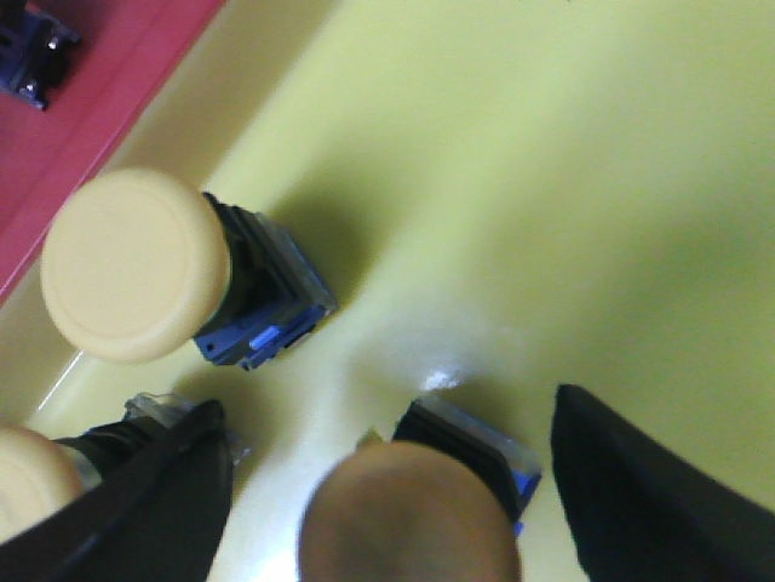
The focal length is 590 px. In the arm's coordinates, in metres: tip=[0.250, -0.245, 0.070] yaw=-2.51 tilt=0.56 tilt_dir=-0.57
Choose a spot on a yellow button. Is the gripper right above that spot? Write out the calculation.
Yellow button: pixel (412, 515)
Going straight down, the gripper lands at: (399, 440)
Error right in the picture: about 0.006 m
Error up in the picture: about -0.008 m
Picture right, in the arm's axes = (cos(yaw), sin(yaw)) = (cos(-2.51), sin(-2.51)) = (-0.807, -0.590)
Picture up, in the arm's axes = (-sin(yaw), cos(yaw)) = (0.590, -0.807)
Move = error right * picture right + error up * picture up = 0.006 * (-0.807, -0.590) + (-0.008) * (0.590, -0.807) = (-0.010, 0.003) m
Goal = tip + move = (0.250, -0.245) + (-0.010, 0.003) = (0.240, -0.242) m
Length of the move = sqrt((-0.010)^2 + 0.003^2) = 0.010 m
Lined up (within 0.02 m)? 0.010 < 0.02, so yes
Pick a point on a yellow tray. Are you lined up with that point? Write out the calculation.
Yellow tray: pixel (581, 170)
Going straight down, the gripper lands at: (399, 440)
Error right in the picture: about 0.043 m
Error up in the picture: about 0.070 m
Picture right, in the arm's axes = (cos(yaw), sin(yaw)) = (cos(-2.51), sin(-2.51)) = (-0.807, -0.590)
Picture up, in the arm's axes = (-sin(yaw), cos(yaw)) = (0.590, -0.807)
Move = error right * picture right + error up * picture up = 0.043 * (-0.807, -0.590) + 0.070 * (0.590, -0.807) = (0.007, -0.082) m
Goal = tip + move = (0.250, -0.245) + (0.007, -0.082) = (0.257, -0.327) m
Length of the move = sqrt(0.007^2 + (-0.082)^2) = 0.082 m
Lined up (within 0.02 m)? 0.082 >= 0.02, so no
